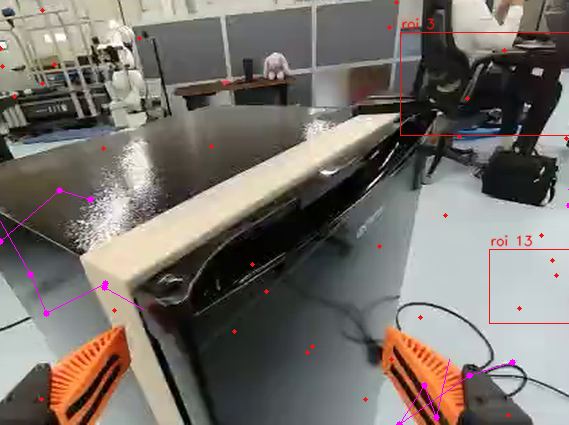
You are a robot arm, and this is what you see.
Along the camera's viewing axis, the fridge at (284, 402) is 0.9 feet out.
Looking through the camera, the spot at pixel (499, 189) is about 7.1 feet away.
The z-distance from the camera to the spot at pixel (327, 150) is 1.1 feet.
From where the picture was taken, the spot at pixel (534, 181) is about 6.6 feet away.
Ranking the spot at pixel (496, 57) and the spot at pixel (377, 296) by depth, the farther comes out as the spot at pixel (496, 57).
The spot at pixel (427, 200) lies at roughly 7.2 feet from the camera.
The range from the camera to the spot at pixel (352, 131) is 1.3 feet.
